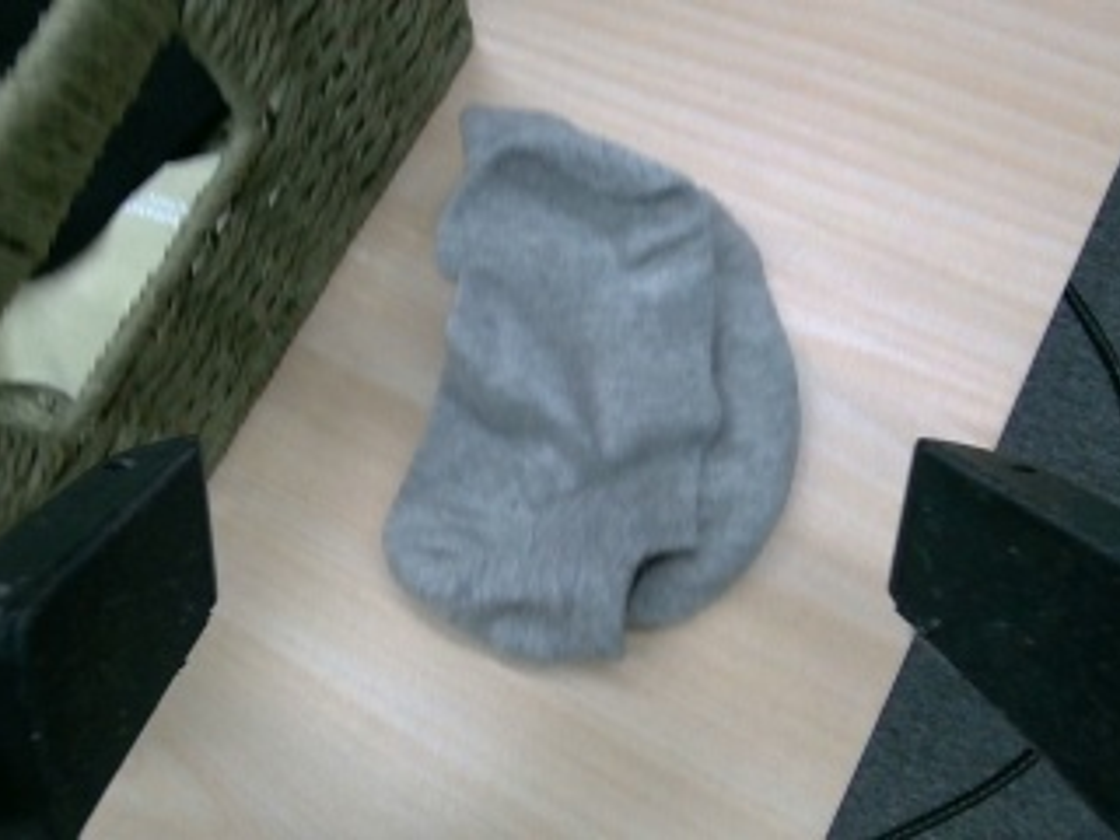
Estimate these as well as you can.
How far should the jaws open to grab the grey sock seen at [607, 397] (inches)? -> Close to 3.8 in.
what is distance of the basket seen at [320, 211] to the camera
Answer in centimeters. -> About 21.1 cm.
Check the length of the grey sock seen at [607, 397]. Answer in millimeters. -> 139 mm or so.
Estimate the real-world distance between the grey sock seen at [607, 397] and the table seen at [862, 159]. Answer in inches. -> 4.3 in
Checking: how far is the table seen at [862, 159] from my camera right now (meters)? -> Around 0.223 m.
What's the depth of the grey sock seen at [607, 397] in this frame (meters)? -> It's about 0.203 m away.
